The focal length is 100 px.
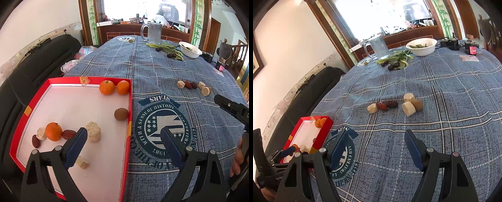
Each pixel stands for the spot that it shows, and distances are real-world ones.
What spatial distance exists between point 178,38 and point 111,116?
1.244 metres

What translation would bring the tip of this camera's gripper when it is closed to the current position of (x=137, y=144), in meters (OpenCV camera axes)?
(0.024, 0.036, 0.018)

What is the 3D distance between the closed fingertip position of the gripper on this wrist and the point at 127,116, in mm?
39

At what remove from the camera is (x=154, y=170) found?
0.116 metres

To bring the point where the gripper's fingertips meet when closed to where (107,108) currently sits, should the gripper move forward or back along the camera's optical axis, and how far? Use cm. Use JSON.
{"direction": "forward", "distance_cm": 6.2}

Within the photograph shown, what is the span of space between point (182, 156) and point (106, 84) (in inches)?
7.36

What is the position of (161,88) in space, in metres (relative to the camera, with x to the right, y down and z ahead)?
(0.097, -0.035, 0.231)

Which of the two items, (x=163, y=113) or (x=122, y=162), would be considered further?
(x=163, y=113)

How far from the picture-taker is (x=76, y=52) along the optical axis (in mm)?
990

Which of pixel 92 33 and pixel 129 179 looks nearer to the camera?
pixel 129 179

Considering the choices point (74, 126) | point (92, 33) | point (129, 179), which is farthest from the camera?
point (92, 33)

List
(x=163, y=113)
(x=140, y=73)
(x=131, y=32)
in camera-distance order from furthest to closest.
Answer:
(x=131, y=32) > (x=140, y=73) > (x=163, y=113)

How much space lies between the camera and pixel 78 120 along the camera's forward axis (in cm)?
17.2

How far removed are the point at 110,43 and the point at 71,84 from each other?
38.5cm

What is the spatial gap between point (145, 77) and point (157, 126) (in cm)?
15.1

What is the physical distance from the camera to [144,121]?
7.01 inches

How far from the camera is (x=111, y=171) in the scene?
0.376 ft

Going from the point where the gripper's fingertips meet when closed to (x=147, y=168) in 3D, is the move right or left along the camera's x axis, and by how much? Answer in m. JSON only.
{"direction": "right", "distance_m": 0.038}

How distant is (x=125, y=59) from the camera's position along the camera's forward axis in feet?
1.123

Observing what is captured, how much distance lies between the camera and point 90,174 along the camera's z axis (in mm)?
108

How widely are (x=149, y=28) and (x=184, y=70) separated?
12.15 inches

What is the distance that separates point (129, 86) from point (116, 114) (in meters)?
0.075

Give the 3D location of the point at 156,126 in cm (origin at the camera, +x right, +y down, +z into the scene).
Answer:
(6.3, 4.6, 17.0)

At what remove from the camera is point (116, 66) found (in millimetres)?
307

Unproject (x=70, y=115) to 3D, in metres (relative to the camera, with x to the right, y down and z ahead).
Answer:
(-0.112, 0.028, 0.178)

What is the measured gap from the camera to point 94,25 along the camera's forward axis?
105.9cm

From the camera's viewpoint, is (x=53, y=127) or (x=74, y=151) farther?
(x=53, y=127)
